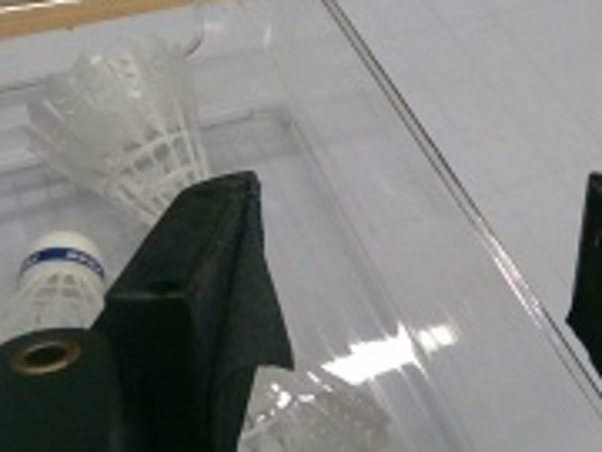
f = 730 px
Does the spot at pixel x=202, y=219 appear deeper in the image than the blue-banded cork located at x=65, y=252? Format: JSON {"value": false}
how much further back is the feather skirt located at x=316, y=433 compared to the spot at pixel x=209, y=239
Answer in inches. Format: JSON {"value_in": 5.3}
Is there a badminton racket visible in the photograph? No, there is no badminton racket visible in the photograph.
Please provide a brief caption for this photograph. Shuttlecocks in a clear container beneath a dark gripper
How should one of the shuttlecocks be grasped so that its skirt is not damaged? It should be held gently by its firm rounded base, without crushing the skirt.
